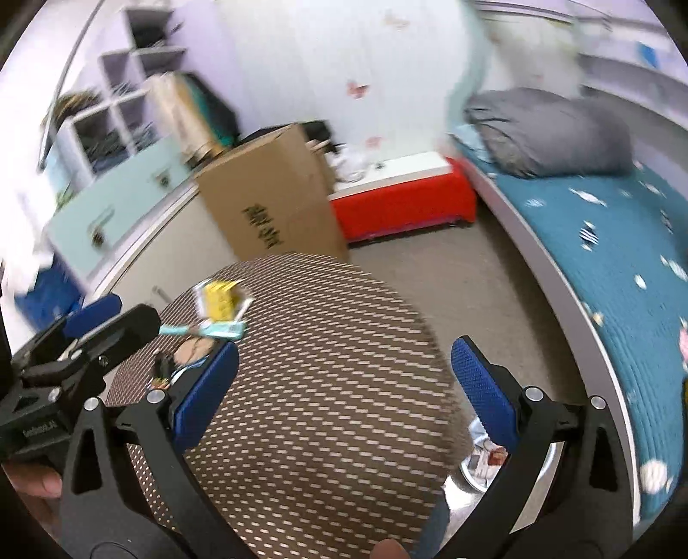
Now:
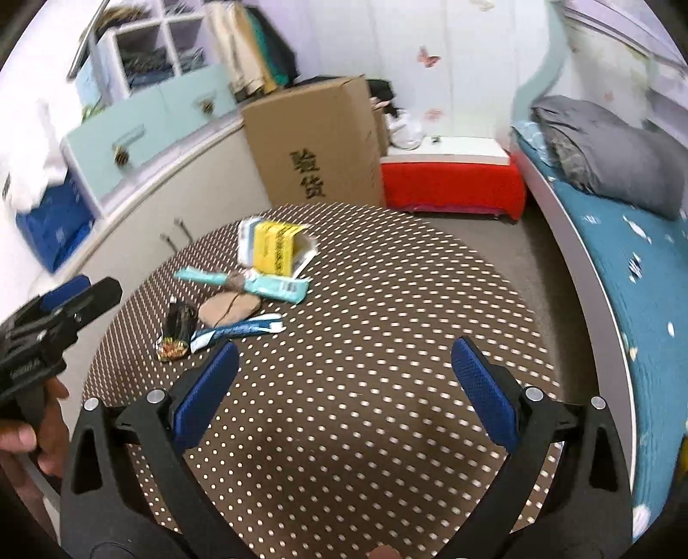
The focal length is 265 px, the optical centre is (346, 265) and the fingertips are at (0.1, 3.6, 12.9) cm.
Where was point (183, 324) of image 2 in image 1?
[165, 367]
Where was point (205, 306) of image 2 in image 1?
[179, 351]
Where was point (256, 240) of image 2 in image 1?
[207, 298]
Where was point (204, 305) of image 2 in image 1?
[178, 351]
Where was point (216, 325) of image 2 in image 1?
[186, 363]
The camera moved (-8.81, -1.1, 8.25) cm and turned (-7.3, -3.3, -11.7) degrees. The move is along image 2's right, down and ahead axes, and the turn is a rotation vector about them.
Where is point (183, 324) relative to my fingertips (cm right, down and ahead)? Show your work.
Same point in image 1: (165, 367)
Lens distortion: too large to triangulate
Estimated depth ≈ 24.3 cm
Right of the camera ≈ -17.6 cm
Down from the camera ≈ 6.4 cm
From the fingertips = (right, down, depth) − fingertips = (-17.6, 6.4, 24.3) − (0.1, 3.6, 12.9) = (-17.7, 2.8, 11.4) cm
Would closing now pinch that exact spot? no
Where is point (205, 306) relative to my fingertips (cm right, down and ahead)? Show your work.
Same point in image 1: (179, 351)
Lens distortion: too large to triangulate
Estimated depth ≈ 25.6 cm
Right of the camera ≈ -15.3 cm
Down from the camera ≈ 4.4 cm
From the fingertips = (right, down, depth) − fingertips = (-15.3, 4.4, 25.6) − (0.1, 3.6, 12.9) = (-15.4, 0.8, 12.7) cm
Would closing now pinch that exact spot? no
